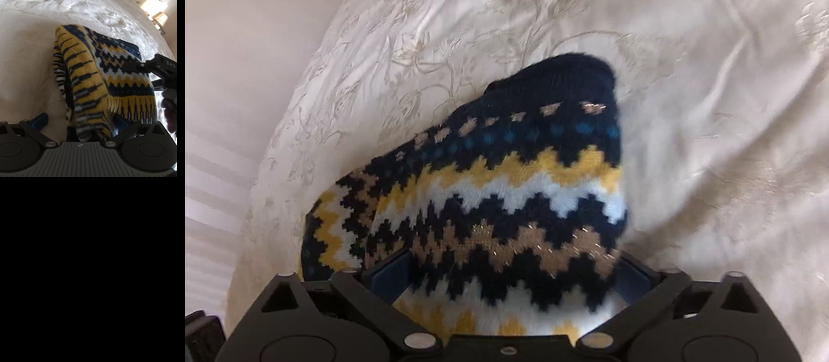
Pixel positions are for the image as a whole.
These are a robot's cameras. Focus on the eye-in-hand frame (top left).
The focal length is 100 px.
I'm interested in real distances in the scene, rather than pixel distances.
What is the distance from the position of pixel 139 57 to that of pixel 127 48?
0.178 ft

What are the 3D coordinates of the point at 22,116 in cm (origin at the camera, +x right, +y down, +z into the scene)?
(-7.6, 3.3, 9.7)

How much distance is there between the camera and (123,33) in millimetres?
308

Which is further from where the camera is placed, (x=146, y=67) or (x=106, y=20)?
(x=106, y=20)

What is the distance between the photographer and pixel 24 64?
0.384 ft

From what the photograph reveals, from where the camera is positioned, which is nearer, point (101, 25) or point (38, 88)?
point (38, 88)

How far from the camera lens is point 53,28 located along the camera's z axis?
0.16 metres

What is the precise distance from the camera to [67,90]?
128mm

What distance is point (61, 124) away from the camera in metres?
0.12

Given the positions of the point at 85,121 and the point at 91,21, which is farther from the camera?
the point at 91,21

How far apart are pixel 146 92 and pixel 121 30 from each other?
26.0 centimetres

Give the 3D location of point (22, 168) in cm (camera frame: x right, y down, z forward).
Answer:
(-3.4, 4.2, 3.2)

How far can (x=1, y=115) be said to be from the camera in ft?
0.27

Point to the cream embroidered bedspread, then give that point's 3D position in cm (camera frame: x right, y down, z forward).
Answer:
[13, 54], at (-10.7, -5.1, 11.2)

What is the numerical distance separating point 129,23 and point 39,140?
1.940 ft

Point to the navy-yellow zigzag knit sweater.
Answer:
[108,76]

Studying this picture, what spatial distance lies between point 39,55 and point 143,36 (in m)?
0.54

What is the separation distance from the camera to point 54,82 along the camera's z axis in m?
0.13

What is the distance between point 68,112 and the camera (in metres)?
0.12
